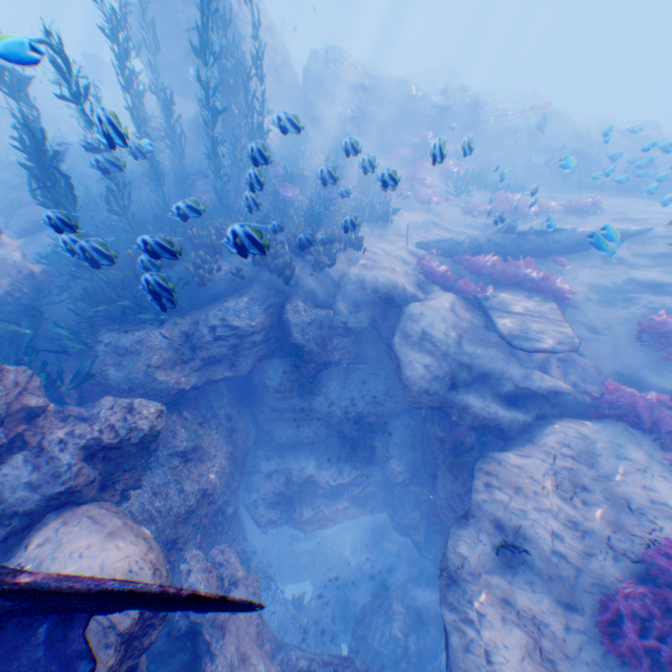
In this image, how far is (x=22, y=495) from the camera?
4773 mm

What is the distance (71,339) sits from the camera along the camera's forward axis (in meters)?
8.05

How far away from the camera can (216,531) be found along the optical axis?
366 inches

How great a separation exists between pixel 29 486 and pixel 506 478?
8.20 metres

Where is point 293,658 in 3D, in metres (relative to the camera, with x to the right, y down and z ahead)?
(-0.94, 7.12, 7.41)

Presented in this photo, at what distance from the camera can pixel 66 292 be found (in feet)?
31.6

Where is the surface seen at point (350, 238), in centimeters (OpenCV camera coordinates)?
(49, -337, 1166)

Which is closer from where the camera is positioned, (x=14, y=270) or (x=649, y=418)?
(x=649, y=418)

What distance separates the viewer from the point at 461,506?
9266 millimetres

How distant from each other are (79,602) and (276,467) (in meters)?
9.86

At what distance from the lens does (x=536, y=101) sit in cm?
3778

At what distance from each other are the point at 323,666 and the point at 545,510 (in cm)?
584

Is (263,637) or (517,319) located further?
(517,319)

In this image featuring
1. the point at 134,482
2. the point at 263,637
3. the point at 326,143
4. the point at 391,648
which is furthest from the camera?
the point at 326,143

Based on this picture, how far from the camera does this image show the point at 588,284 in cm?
1093

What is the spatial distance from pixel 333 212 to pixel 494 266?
20.6 feet

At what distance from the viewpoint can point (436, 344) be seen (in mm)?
9492

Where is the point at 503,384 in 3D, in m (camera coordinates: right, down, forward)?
(4.40, 1.28, 8.84)

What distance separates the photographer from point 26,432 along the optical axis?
568 cm

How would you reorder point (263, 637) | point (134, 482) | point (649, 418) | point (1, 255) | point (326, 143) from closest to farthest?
point (134, 482) < point (263, 637) < point (649, 418) < point (1, 255) < point (326, 143)

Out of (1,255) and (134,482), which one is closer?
(134,482)

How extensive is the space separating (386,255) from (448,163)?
1244 cm

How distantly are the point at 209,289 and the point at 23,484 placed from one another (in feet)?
20.3
